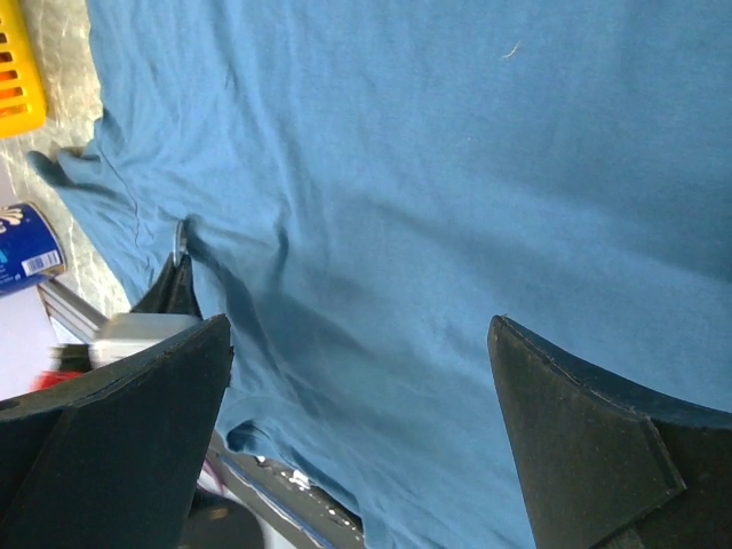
Between the spot at pixel <90, 495> and the spot at pixel <332, 203>, what's closest to the camera?
The spot at pixel <90, 495>.
Between the spot at pixel <168, 518> and the spot at pixel <461, 25>, what's closest to the camera?
The spot at pixel <168, 518>.
Between the spot at pixel <475, 297> and the spot at pixel <301, 357>, what's closest to the camera?
The spot at pixel <475, 297>.
How far away does the spot at pixel <55, 28> sit from the point where this was shot?
36.1 cm.
